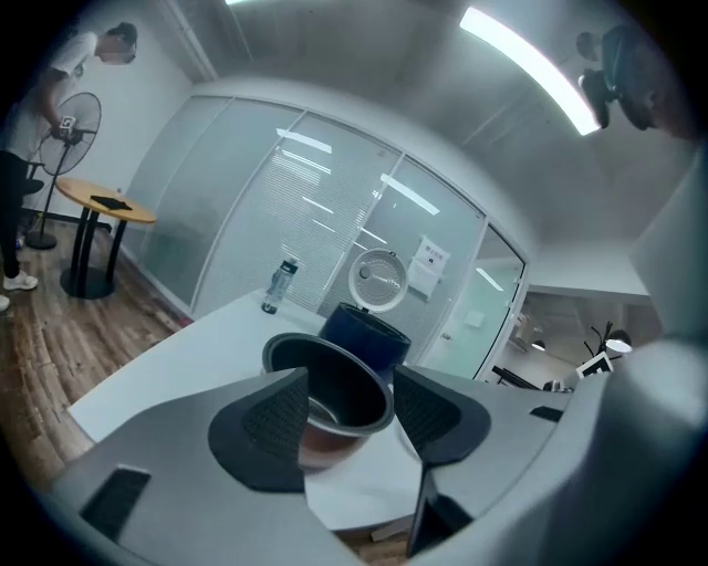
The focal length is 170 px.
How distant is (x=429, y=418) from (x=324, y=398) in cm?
33.6

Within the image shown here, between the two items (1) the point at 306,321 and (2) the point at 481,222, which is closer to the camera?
(1) the point at 306,321

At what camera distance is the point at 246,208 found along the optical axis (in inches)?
49.49

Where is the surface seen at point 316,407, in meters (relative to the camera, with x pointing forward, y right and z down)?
(0.317, -0.076, 0.270)

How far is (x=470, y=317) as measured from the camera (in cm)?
159.6

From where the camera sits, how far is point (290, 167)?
4.158ft

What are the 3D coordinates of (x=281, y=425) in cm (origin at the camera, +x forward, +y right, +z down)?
(7.3, -3.9, 7.8)

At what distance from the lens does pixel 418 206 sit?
1.395 meters

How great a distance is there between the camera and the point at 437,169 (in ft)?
4.490

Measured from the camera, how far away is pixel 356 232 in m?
1.358

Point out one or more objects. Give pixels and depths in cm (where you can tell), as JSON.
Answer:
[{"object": "inner pot", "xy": [329, 381], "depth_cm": 34.1}, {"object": "person", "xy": [44, 100]}]

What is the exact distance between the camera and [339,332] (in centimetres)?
44.5

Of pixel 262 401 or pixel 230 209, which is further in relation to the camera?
pixel 230 209

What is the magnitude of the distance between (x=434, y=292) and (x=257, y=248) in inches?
63.80

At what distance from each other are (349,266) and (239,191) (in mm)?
1221

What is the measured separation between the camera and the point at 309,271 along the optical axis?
1.342m

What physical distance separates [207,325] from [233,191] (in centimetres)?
145.9

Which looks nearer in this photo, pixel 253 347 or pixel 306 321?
pixel 253 347
